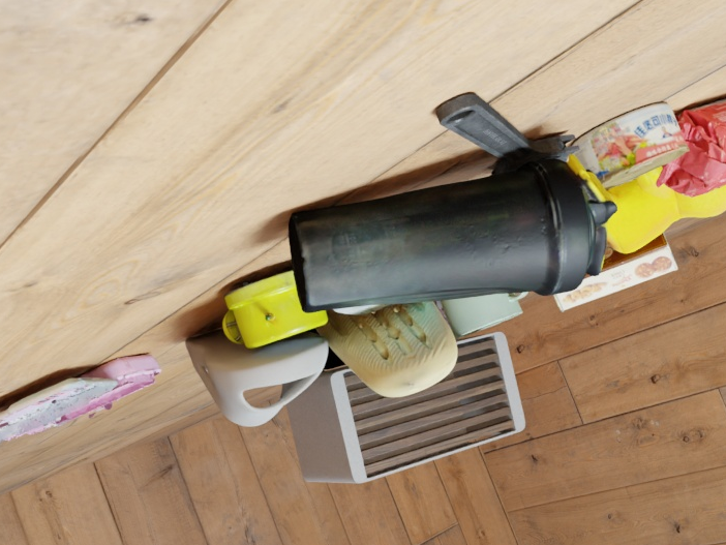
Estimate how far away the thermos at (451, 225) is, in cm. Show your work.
Edges: (295, 281), (612, 213)
Real span across the view: about 22.4 cm
Apparent span = sqrt((612 - 295)^2 + (281 - 213)^2) = 324 px
Focal length: about 950 px
Depth = focal length * real span / apparent span = 950 * 22.4 / 324 = 65.7 cm
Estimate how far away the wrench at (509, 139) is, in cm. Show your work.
Edges: (437, 106), (565, 160)
Real span across the view: about 9.3 cm
Apparent span = sqrt((565 - 437)^2 + (160 - 106)^2) = 139 px
Depth = focal length * real span / apparent span = 950 * 9.3 / 139 = 63.6 cm
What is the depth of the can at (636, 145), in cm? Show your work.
Edges: (571, 158), (673, 111)
Real span across the view: about 9.1 cm
Apparent span = sqrt((673 - 571)^2 + (158 - 111)^2) = 112 px
Depth = focal length * real span / apparent span = 950 * 9.1 / 112 = 77.2 cm
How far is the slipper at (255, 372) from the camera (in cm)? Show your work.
Edges: (188, 352), (329, 351)
Real span across the view: about 13.6 cm
Apparent span = sqrt((329 - 188)^2 + (352 - 351)^2) = 141 px
Depth = focal length * real span / apparent span = 950 * 13.6 / 141 = 91.6 cm
